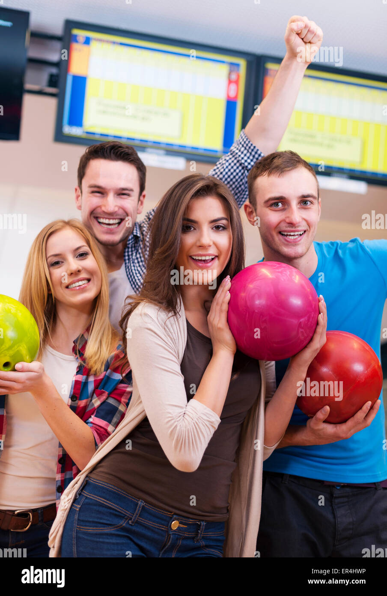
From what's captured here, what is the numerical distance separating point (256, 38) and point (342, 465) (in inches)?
89.1

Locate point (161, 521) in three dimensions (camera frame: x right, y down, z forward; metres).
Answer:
(-0.09, 0.60, 1.51)

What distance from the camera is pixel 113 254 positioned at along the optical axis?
8.14 feet

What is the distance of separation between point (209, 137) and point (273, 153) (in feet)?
3.16

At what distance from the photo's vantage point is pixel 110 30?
2814 millimetres

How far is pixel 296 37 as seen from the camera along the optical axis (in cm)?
207

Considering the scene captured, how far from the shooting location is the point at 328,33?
2.99 m

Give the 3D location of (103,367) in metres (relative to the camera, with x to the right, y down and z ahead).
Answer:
(-0.31, 0.24, 1.95)

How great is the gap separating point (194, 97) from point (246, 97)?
0.28 m

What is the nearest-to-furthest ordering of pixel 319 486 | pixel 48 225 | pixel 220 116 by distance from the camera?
1. pixel 319 486
2. pixel 48 225
3. pixel 220 116

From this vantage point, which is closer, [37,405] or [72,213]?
[37,405]

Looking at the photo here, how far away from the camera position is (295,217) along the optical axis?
1.85 metres

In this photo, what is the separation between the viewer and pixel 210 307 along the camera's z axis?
1.73 m

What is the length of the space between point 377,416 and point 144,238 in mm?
1092

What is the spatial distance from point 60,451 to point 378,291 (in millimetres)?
1198

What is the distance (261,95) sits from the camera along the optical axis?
9.59ft

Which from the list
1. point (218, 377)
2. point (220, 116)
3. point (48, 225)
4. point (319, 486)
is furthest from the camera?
point (220, 116)

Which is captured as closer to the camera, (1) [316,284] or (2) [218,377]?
(2) [218,377]

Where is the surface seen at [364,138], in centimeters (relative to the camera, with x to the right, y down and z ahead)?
(94, -87, 307)

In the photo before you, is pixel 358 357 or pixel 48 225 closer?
pixel 358 357

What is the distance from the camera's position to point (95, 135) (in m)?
2.79

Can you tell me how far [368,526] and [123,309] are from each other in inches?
41.8

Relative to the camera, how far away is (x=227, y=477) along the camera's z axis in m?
1.61
